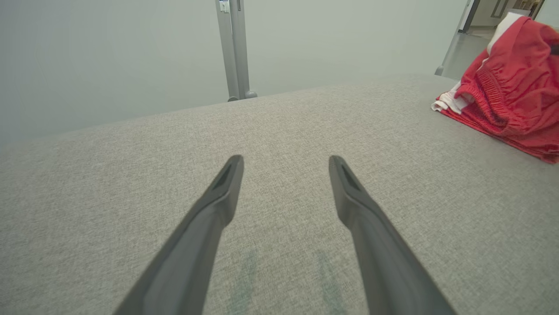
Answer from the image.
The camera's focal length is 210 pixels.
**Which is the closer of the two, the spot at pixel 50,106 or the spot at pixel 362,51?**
The spot at pixel 50,106 is nearer.

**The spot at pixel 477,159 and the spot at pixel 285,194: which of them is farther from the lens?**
My answer is the spot at pixel 477,159.

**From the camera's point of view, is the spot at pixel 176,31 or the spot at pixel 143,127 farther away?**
The more distant is the spot at pixel 176,31.

